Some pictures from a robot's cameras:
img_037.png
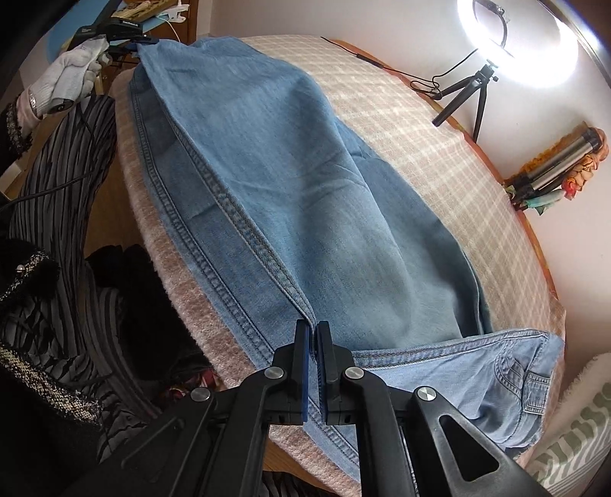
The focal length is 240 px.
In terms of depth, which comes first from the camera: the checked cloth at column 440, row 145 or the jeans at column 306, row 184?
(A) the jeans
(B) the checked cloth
(A)
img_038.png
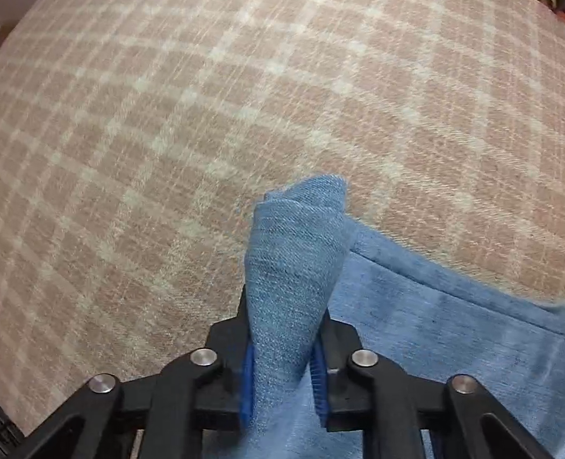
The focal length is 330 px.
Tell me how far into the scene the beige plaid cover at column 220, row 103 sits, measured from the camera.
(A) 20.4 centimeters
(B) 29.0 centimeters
(A)
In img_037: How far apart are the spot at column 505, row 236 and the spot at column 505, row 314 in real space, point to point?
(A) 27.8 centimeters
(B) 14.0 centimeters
(B)
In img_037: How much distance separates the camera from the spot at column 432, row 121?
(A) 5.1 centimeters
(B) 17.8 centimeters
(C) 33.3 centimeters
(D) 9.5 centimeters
(C)
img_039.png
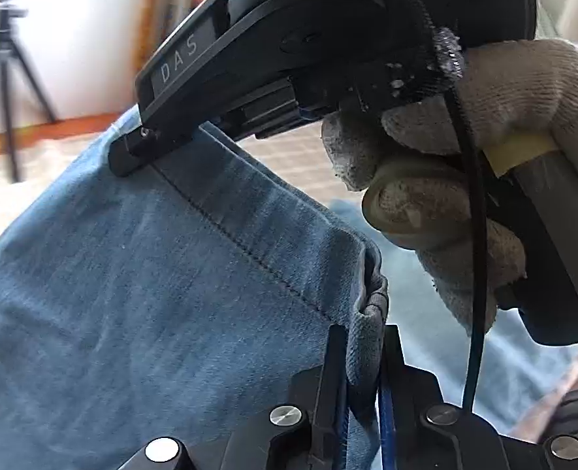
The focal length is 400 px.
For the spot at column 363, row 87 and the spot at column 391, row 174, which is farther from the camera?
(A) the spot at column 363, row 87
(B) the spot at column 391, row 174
(B)
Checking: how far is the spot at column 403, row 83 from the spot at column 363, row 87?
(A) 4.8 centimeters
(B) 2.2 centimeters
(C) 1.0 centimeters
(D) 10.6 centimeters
(C)
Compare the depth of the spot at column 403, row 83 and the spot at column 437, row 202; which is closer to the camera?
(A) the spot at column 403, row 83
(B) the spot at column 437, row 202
(A)
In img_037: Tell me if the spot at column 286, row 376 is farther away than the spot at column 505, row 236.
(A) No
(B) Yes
(A)
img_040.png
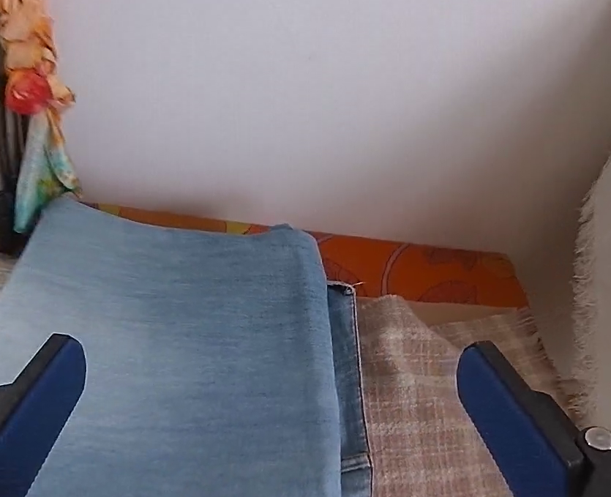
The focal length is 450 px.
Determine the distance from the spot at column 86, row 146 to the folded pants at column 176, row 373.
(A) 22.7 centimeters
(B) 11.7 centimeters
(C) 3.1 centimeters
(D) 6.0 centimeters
(A)
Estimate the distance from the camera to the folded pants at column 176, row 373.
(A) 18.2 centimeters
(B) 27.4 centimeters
(B)
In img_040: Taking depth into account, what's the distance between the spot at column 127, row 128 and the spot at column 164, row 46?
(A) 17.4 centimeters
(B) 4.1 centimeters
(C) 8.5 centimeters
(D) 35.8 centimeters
(C)
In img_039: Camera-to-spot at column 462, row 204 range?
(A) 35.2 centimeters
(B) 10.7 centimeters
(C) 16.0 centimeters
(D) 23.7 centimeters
(B)
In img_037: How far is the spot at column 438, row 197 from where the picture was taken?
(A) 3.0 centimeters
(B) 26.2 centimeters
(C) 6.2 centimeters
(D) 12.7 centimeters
(B)
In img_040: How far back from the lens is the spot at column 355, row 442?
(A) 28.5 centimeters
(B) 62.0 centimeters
(A)
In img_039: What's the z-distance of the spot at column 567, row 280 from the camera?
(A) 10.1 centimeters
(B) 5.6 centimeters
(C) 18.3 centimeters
(A)
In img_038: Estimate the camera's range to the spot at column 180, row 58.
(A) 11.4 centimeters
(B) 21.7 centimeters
(B)
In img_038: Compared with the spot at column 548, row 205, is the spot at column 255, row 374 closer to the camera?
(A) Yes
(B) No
(A)
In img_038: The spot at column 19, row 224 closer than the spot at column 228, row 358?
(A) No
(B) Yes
(A)
